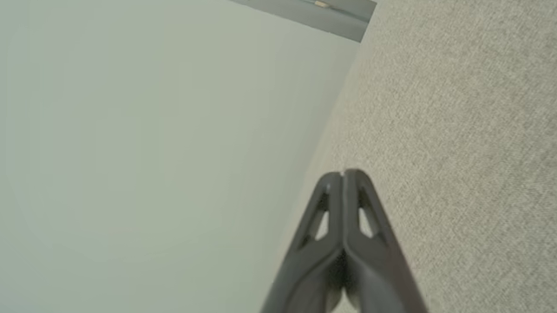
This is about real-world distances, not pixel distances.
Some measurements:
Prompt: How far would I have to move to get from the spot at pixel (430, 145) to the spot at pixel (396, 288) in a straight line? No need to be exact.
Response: Best guess: 190 mm.

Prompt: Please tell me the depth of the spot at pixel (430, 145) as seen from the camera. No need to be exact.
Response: Maybe 243 mm.

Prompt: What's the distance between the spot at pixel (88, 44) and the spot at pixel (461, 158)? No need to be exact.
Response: ~616 mm

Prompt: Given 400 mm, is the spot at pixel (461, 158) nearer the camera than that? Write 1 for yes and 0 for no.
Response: 1

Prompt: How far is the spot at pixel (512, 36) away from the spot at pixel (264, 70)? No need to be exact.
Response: Roughly 545 mm.

